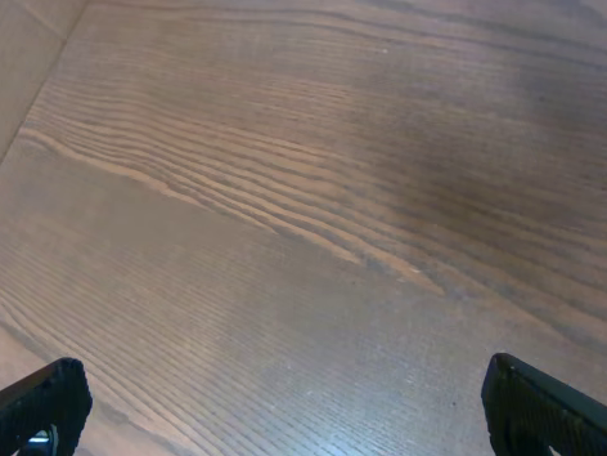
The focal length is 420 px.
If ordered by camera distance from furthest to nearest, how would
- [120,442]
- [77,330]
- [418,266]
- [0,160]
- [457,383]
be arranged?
[0,160], [77,330], [120,442], [418,266], [457,383]

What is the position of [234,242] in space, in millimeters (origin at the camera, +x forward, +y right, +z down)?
(355, -59, 13)

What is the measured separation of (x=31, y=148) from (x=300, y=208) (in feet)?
1.141

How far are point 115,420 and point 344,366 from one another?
0.203 m

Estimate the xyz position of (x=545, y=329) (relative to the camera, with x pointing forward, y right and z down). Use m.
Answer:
(0.273, 0.153, 0.064)

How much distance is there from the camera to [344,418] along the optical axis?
29.2cm

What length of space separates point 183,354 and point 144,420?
0.203 feet

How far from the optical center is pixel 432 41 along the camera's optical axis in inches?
13.87

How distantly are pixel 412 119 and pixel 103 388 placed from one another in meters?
0.347

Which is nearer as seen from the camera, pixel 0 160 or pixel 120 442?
pixel 120 442

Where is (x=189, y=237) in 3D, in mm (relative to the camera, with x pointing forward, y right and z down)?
(369, -103, 9)

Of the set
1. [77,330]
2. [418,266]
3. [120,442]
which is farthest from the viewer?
[77,330]

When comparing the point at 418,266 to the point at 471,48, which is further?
the point at 471,48

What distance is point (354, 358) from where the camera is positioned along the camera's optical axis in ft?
0.989

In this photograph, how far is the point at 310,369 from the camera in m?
0.308

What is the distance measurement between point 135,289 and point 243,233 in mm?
115

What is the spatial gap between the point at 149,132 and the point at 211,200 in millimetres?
113

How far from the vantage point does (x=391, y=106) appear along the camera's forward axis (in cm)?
34.7

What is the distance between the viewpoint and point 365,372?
0.973 feet

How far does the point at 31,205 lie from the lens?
442 millimetres

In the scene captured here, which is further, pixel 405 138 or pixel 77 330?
pixel 77 330

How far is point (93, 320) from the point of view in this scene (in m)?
0.376

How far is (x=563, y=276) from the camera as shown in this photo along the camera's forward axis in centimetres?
27.8
